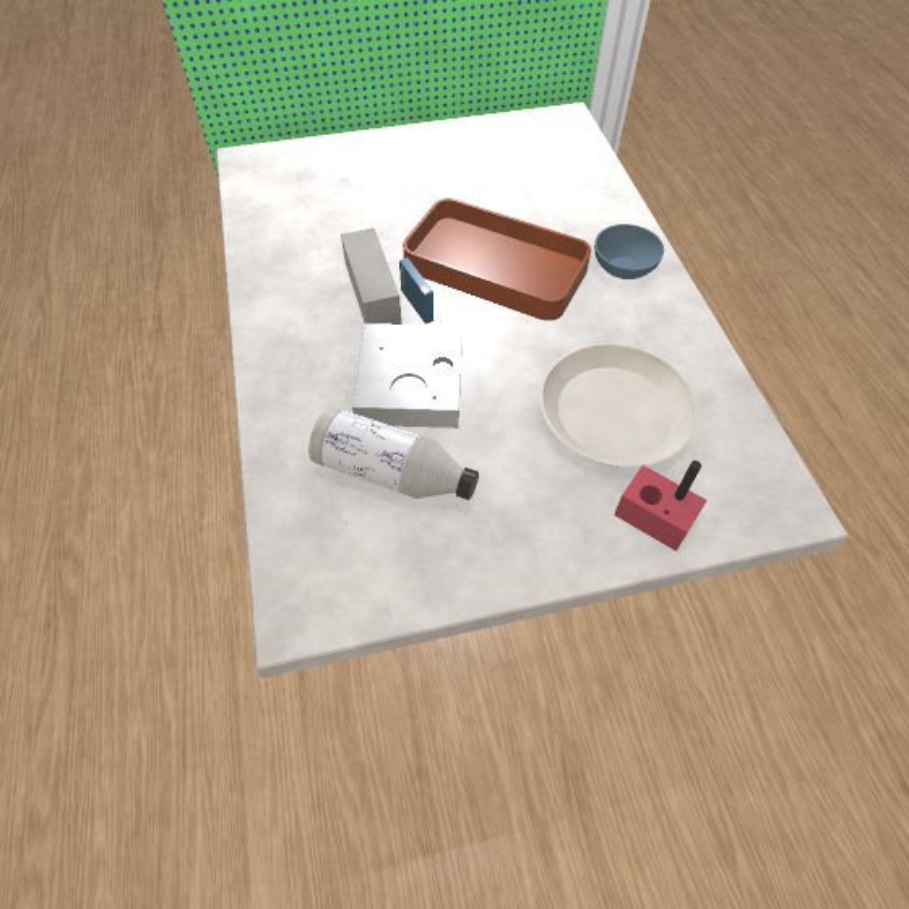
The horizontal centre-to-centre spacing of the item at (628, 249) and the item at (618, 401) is 0.239 m.
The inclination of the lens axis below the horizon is 56°.
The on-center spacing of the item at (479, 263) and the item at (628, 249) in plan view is 0.165 m.
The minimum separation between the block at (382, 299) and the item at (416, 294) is 0.014 m.
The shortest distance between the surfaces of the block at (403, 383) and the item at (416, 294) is 0.031 m.
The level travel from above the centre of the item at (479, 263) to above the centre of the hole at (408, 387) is 0.249 m.
